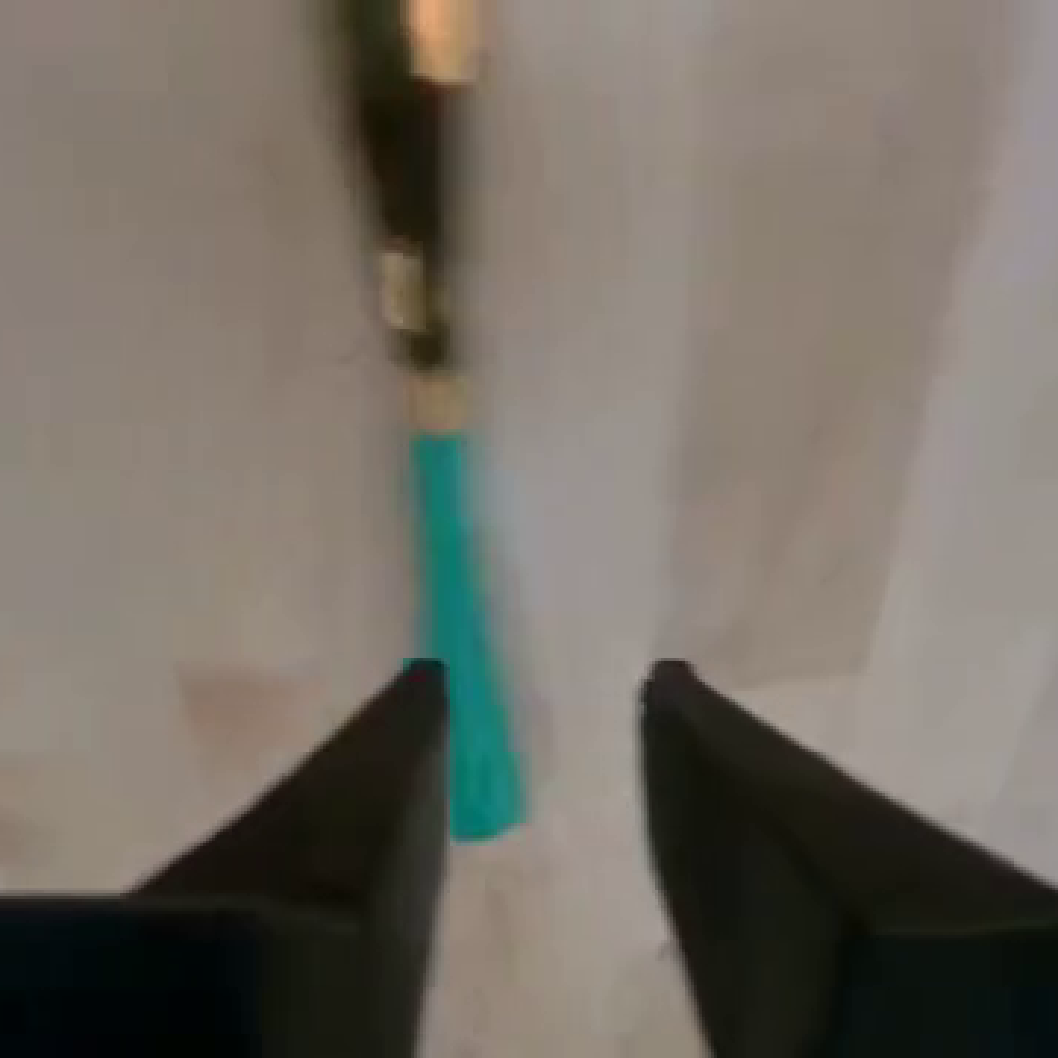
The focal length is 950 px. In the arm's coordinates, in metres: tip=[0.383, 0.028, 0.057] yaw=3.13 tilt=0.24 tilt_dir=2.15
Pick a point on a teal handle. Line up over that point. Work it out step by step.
Teal handle: pixel (486, 768)
Spot straight below the gripper: (469, 448)
Error right in the picture ≈ 0.006 m
Error up in the picture ≈ -0.079 m
Picture right, in the arm's axes = (cos(yaw), sin(yaw)) = (cos(3.13), sin(3.13)) = (-1.000, 0.012)
Picture up, in the arm's axes = (-sin(yaw), cos(yaw)) = (-0.012, -1.000)
Move = error right × picture right + error up × picture up = 0.006 × (-1.000, 0.012) + (-0.079) × (-0.012, -1.000) = (-0.005, 0.079) m
Target = tip + move = (0.383, 0.028) + (-0.005, 0.079) = (0.378, 0.107) m
Distance to move = √((-0.005)² + 0.079²) = 0.079 m
Lined up before the move (within 0.02 m)? 0.079 ≥ 0.02, so no
